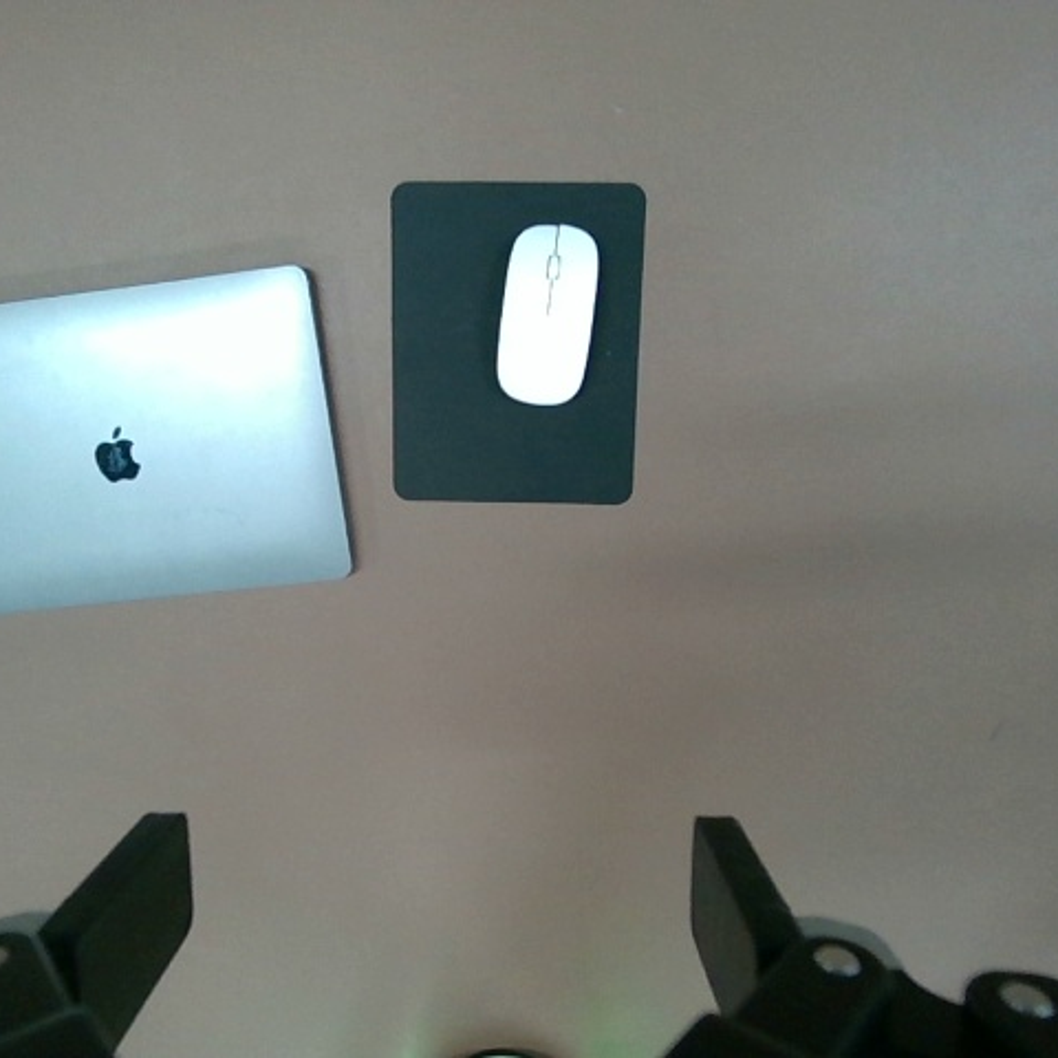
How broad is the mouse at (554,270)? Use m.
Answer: 0.056 m
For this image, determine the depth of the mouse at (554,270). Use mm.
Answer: 540 mm
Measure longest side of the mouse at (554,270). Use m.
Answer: 0.113 m
